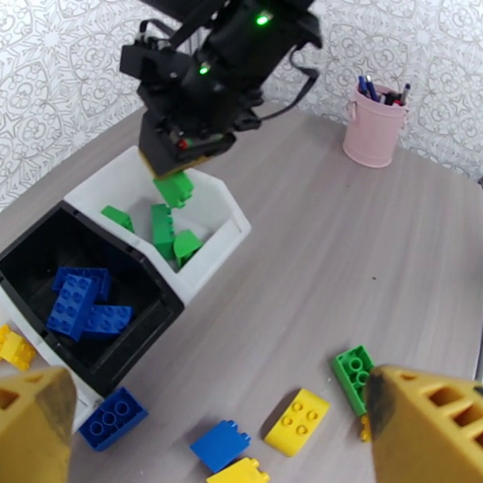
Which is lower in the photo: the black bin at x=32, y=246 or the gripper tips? the gripper tips
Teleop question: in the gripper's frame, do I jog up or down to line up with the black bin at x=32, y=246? down
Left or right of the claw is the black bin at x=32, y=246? left
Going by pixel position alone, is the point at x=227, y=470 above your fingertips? no
